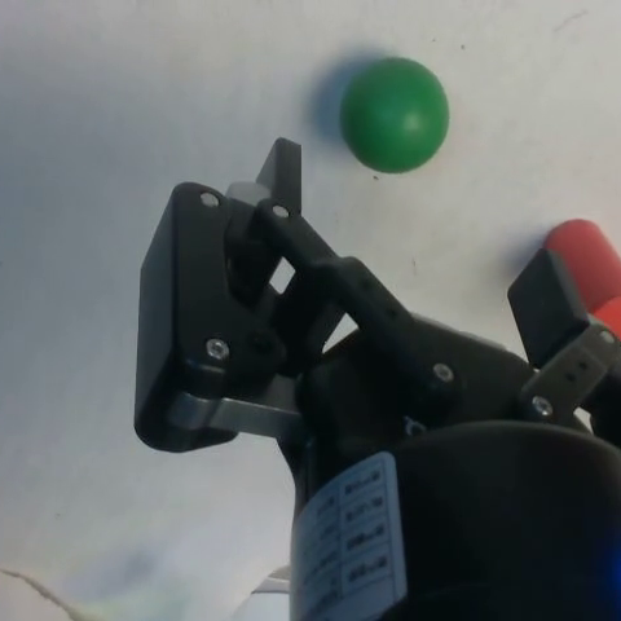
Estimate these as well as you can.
From the image, the width of the ball at (393, 113) is estimated at 42 millimetres.
Between the cylinder at (603, 273) and the ball at (393, 113), the one lying at greater depth is the cylinder.
